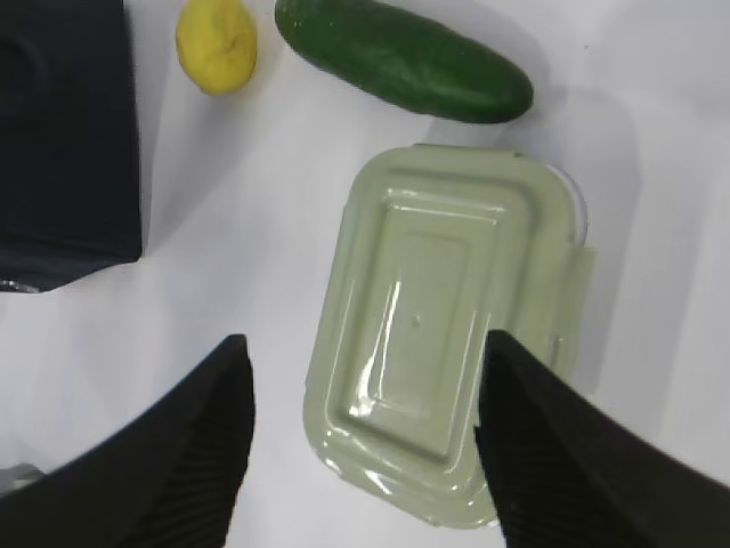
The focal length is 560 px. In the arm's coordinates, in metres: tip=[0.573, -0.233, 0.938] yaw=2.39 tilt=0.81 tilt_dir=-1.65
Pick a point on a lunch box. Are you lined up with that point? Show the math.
Lunch box: at (449, 331)
Going straight down, the gripper lands at: (549, 359)
Gap right in the image ≈ -0.022 m
Gap up in the image ≈ 0.011 m
Image right, in the arm's axes = (cos(yaw), sin(yaw)) = (cos(2.39), sin(2.39)) = (-0.731, 0.683)
Image up, in the arm's axes = (-sin(yaw), cos(yaw)) = (-0.683, -0.731)
Move = gap right × image right + gap up × image up = -0.022 × (-0.731, 0.683) + 0.011 × (-0.683, -0.731) = (0.009, -0.023) m
New position = tip + move = (0.573, -0.233) + (0.009, -0.023) = (0.582, -0.256) m
Length of the move = √(0.009² + (-0.023)²) = 0.025 m
Lined up (within 0.02 m)? 0.025 ≥ 0.02, so no
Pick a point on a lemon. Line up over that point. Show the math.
Lemon: at (216, 42)
Going straight down, the gripper lands at: (549, 359)
Gap right in the image ≈ -0.182 m
Gap up in the image ≈ 0.193 m
Image right, in the arm's axes = (cos(yaw), sin(yaw)) = (cos(2.39), sin(2.39)) = (-0.731, 0.683)
Image up, in the arm's axes = (-sin(yaw), cos(yaw)) = (-0.683, -0.731)
Move = gap right × image right + gap up × image up = -0.182 × (-0.731, 0.683) + 0.193 × (-0.683, -0.731) = (0.001, -0.265) m
New position = tip + move = (0.573, -0.233) + (0.001, -0.265) = (0.574, -0.498) m
Length of the move = √(0.001² + (-0.265)²) = 0.265 m
Lined up before the move (within 0.02 m)? 0.265 ≥ 0.02, so no
